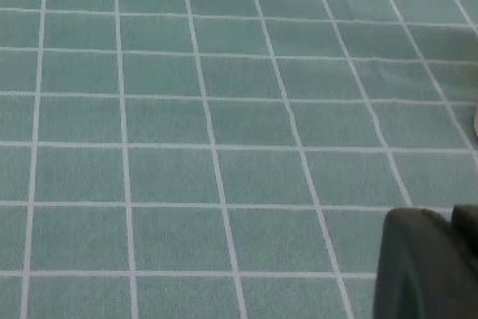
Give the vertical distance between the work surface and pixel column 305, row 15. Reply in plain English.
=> Its height is 0.0cm.
